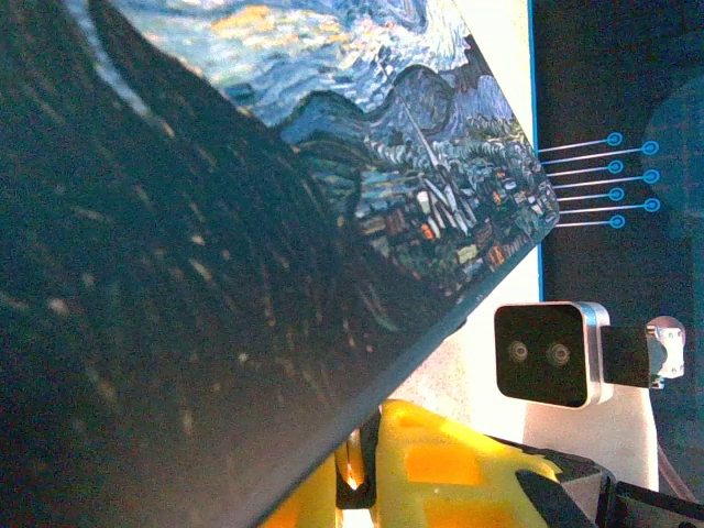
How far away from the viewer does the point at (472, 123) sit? 10.3 centimetres from the camera.
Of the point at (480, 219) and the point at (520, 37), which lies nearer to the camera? That would be the point at (480, 219).
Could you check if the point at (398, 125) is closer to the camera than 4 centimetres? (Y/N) N
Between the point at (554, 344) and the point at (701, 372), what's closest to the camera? The point at (554, 344) is closest.
